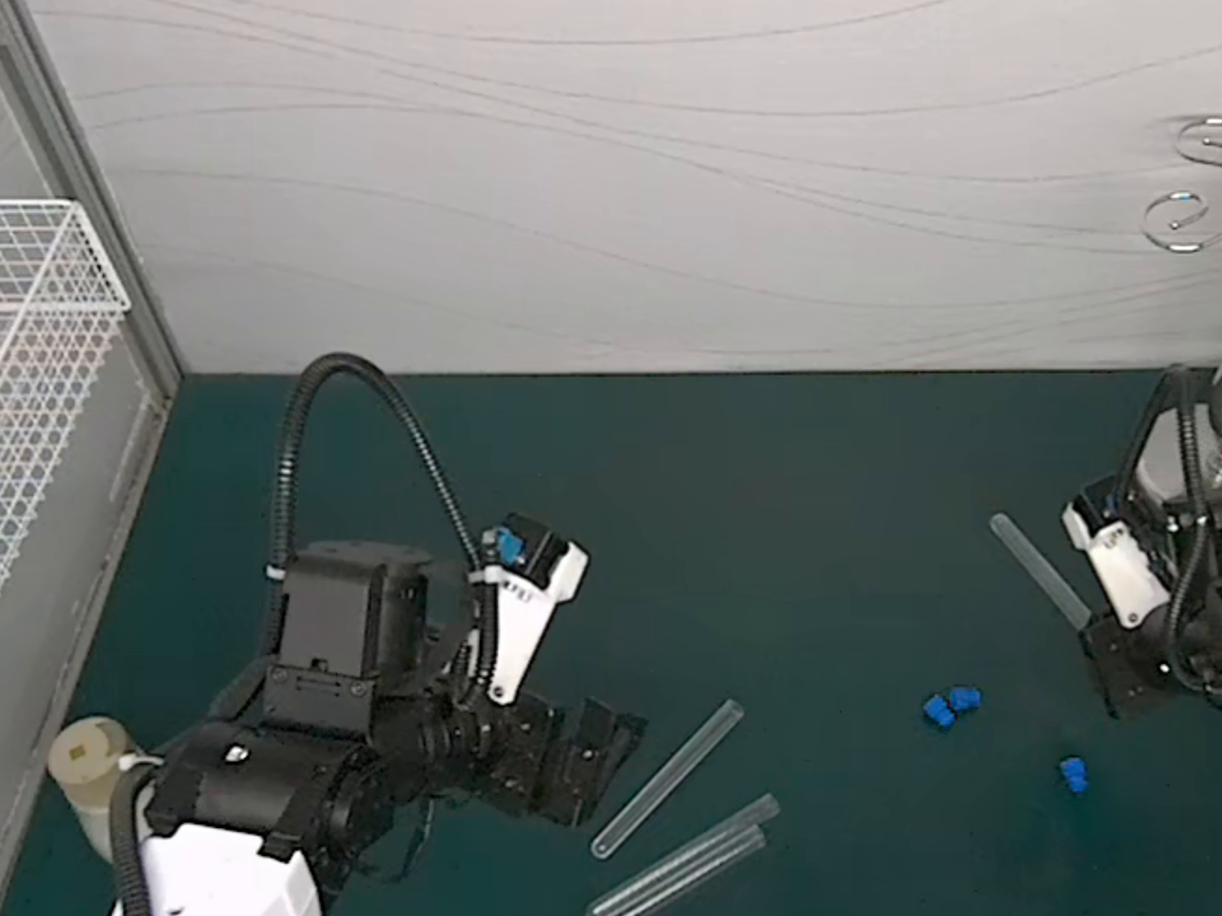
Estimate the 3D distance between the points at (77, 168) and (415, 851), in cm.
67.6
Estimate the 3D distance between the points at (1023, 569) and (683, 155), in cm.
42.8
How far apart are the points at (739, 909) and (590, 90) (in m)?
0.618
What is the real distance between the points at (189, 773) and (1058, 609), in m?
0.624
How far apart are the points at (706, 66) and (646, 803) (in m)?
0.545
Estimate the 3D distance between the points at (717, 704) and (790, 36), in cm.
49.3
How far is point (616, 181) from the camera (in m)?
1.101
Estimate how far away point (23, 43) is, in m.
0.981
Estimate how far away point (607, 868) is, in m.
0.929
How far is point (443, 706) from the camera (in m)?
0.670
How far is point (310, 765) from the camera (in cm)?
55.3
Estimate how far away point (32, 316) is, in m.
0.716
